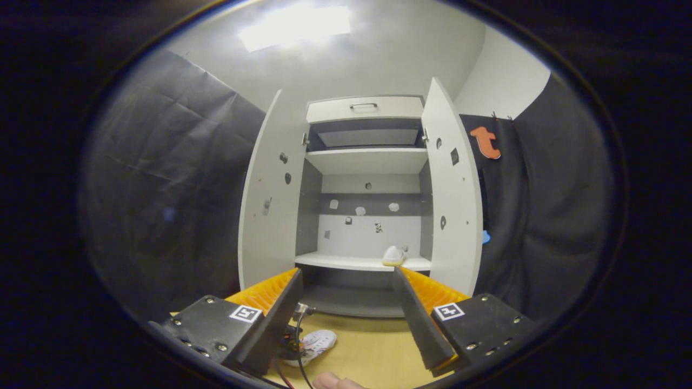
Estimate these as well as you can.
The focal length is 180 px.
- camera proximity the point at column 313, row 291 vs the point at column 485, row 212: point at column 313, row 291
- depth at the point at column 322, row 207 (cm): 90.3
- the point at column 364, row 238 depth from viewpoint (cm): 84.2
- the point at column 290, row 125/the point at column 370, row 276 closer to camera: point at column 290, row 125
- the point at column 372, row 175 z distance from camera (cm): 89.7
